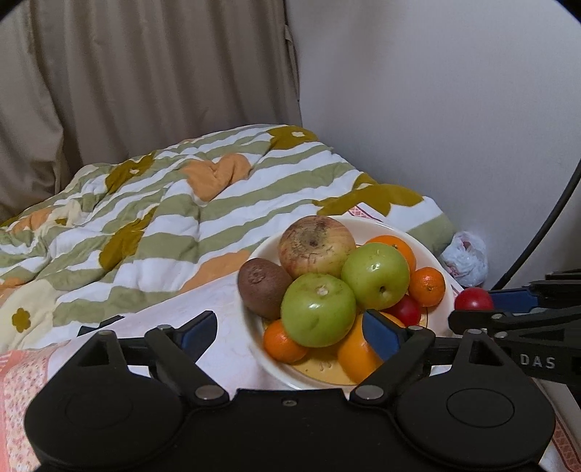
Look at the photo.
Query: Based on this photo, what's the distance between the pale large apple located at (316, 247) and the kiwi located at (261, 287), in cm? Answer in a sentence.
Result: Taking depth into account, the pale large apple located at (316, 247) and the kiwi located at (261, 287) are 5.9 cm apart.
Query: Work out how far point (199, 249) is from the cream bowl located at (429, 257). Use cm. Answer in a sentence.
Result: The Euclidean distance from point (199, 249) to the cream bowl located at (429, 257) measures 48.8 cm.
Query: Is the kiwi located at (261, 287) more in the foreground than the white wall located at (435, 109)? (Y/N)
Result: Y
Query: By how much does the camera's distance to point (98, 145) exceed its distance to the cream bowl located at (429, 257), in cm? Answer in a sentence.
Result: Point (98, 145) sits deeper in the scene than the cream bowl located at (429, 257), by 70.2 cm.
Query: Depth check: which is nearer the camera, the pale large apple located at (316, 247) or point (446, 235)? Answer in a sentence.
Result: Of the pale large apple located at (316, 247) and point (446, 235), the shallower in depth is the pale large apple located at (316, 247).
